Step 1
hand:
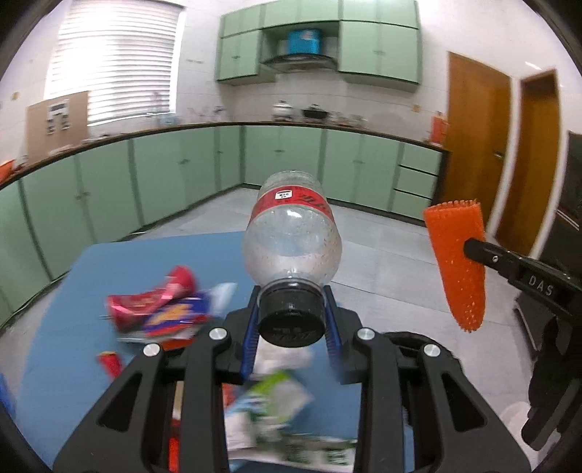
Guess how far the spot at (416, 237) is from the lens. 5.6 feet
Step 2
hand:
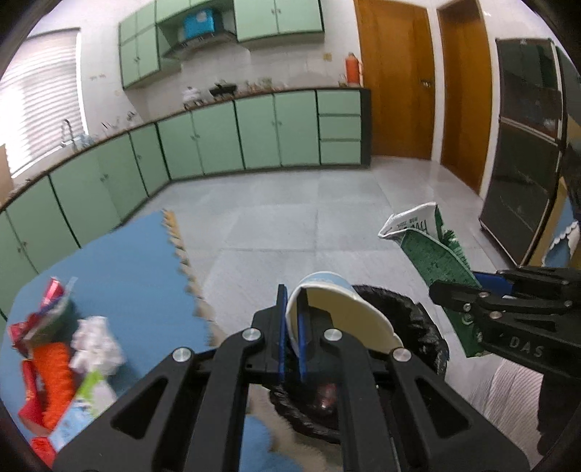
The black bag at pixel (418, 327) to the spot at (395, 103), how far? 8.2 feet
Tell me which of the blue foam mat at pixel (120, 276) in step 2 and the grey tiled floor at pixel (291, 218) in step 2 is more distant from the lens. the grey tiled floor
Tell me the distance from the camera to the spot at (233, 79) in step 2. 6.5 feet
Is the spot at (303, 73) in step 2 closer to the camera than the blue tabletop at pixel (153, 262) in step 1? no
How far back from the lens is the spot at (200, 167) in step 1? 6.2 feet
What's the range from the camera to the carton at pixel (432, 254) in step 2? 0.4 feet
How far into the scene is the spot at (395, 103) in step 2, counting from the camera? 6.5 feet
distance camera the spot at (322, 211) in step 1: 0.4 feet
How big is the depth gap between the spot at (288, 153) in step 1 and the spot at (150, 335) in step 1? 6.6 feet
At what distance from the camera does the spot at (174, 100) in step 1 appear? 5.9 feet
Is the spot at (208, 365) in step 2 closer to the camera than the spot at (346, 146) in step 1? yes
